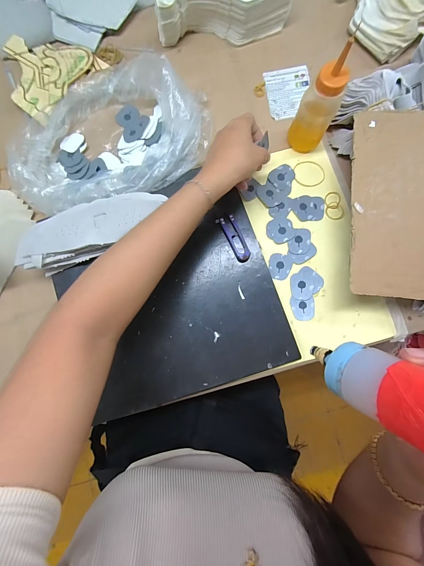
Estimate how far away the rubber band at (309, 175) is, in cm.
40.4
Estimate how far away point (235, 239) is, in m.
0.363
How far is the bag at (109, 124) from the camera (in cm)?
39.8
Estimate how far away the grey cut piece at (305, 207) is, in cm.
39.6
